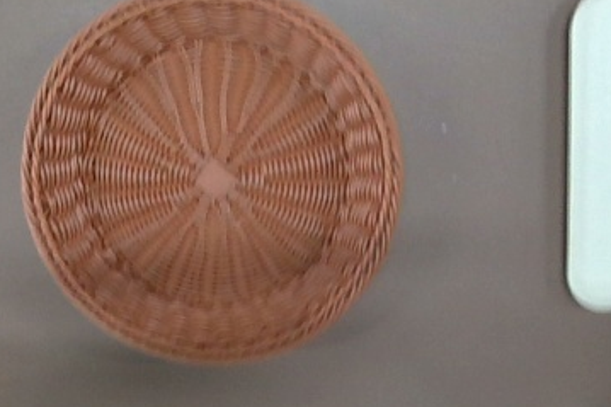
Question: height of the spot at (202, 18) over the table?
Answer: 1.5 in

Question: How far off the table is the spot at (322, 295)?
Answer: 1.8 in

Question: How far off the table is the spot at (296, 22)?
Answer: 2.2 in

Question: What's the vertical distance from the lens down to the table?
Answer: 22.2 in

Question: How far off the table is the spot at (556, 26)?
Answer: 0.0 in

